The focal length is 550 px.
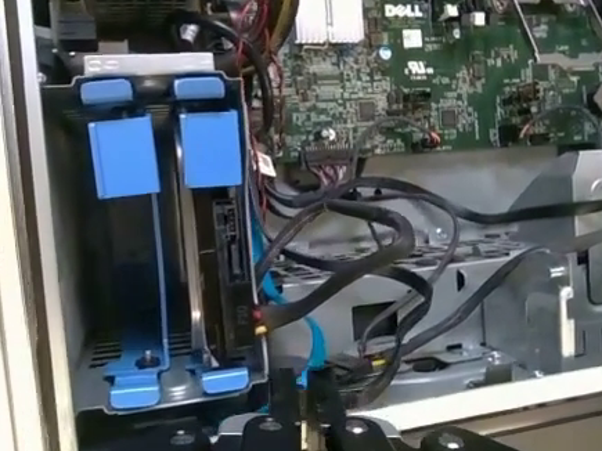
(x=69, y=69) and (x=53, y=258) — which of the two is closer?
(x=53, y=258)

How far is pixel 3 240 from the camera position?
0.311 metres

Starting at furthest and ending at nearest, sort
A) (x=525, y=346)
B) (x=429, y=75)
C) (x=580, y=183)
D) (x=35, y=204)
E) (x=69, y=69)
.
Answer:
1. (x=429, y=75)
2. (x=580, y=183)
3. (x=525, y=346)
4. (x=69, y=69)
5. (x=35, y=204)

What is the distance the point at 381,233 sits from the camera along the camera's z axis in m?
0.371

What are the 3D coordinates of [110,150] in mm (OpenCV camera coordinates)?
(-65, -25, 181)

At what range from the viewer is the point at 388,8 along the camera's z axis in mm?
355

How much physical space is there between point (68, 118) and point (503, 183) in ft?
1.006

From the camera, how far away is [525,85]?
0.384 m

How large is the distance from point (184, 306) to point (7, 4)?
125 mm

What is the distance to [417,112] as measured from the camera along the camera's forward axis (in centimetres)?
36.6

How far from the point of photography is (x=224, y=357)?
200 millimetres

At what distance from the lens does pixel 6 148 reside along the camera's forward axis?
1.016 feet

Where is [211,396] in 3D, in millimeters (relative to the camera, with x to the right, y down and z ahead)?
(-32, 61, 194)

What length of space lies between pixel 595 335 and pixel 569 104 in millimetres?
172

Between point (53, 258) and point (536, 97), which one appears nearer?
point (53, 258)

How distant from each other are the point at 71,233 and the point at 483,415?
0.186 metres

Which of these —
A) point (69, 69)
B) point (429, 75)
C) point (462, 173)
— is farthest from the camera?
point (462, 173)

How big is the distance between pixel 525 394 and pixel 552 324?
1.46 inches

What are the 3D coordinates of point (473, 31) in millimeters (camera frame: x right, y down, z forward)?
(115, -130, 375)

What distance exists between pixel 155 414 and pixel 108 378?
2.5 cm

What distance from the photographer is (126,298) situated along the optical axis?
0.317 meters

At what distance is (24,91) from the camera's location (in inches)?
6.33
